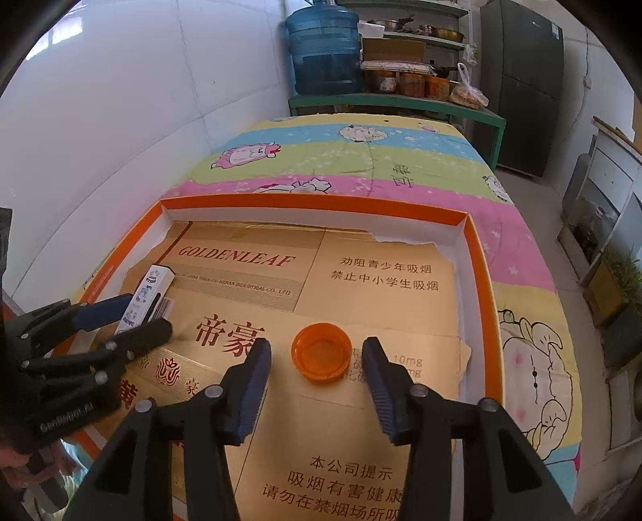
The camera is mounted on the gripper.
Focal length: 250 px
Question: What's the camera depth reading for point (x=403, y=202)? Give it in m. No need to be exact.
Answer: 0.17

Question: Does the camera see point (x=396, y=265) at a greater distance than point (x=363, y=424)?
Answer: Yes

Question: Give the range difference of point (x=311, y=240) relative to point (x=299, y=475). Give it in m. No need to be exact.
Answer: 0.10

